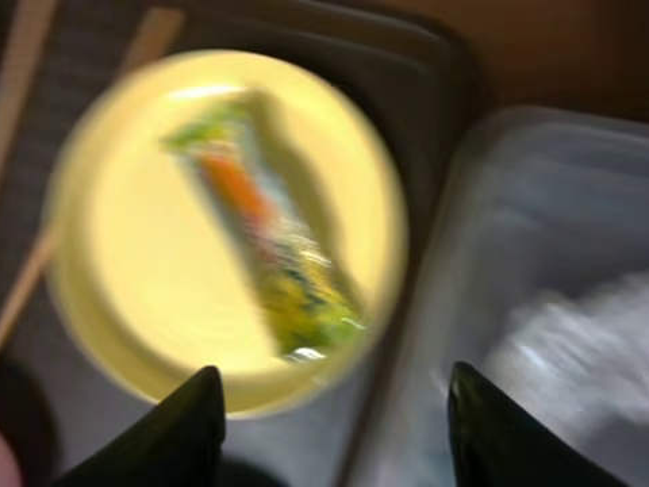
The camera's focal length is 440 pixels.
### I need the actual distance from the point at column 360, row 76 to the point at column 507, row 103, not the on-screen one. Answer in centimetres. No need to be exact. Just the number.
8

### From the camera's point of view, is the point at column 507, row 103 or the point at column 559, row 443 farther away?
point at column 507, row 103

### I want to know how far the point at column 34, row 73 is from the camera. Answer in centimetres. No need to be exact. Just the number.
27

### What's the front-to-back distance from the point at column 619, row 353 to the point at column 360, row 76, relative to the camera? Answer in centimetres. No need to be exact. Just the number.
3

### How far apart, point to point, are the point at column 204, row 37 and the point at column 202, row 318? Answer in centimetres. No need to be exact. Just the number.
16

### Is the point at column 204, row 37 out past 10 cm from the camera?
Yes

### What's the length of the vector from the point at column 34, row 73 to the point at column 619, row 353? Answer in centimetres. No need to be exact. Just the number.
35

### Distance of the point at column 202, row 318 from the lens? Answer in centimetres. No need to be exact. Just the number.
24

